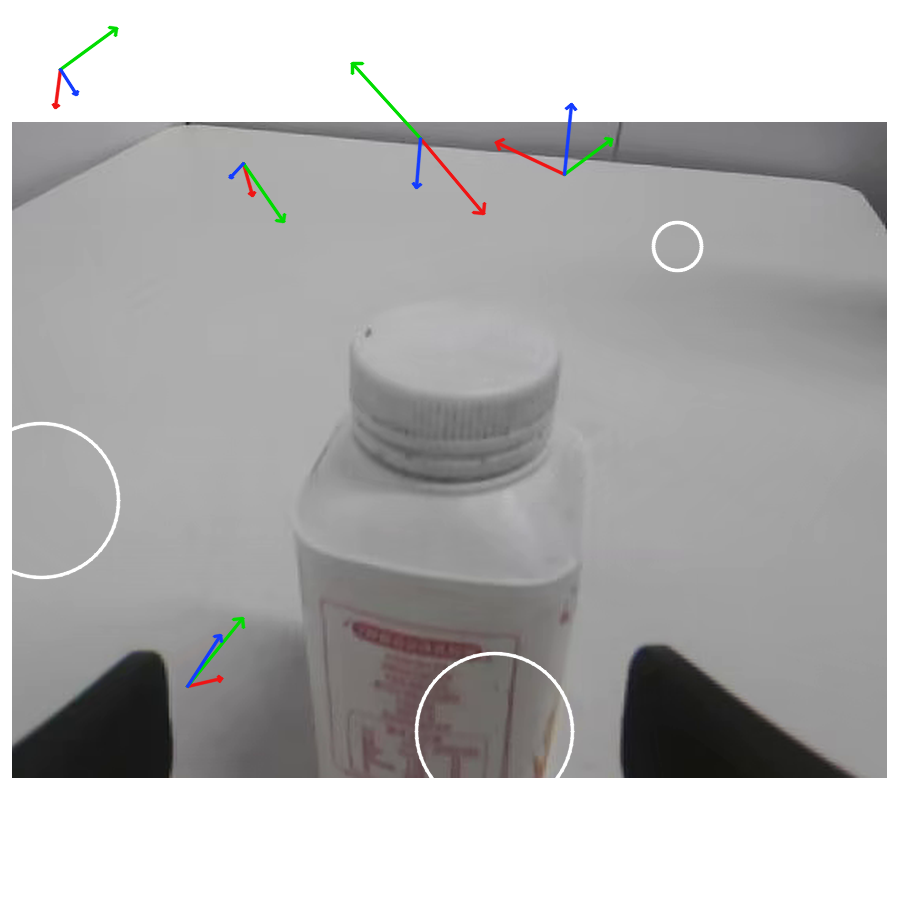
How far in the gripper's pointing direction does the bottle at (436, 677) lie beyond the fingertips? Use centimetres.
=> 2.4
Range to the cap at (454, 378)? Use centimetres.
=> 12.8
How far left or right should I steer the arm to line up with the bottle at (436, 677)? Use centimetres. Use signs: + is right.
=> +0.8
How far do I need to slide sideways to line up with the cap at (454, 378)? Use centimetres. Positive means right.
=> +1.0
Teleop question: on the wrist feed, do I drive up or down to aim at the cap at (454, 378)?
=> up
